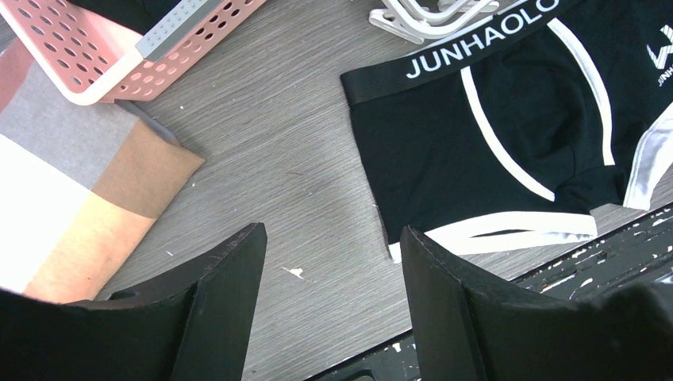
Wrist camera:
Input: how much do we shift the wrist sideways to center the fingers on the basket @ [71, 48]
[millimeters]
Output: Maybe 208 mm to the left.
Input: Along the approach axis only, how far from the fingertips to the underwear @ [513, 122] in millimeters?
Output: 173 mm.
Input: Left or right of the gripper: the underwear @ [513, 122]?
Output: Right, as far as I can tell.
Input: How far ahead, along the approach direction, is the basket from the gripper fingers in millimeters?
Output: The basket is 179 mm ahead.
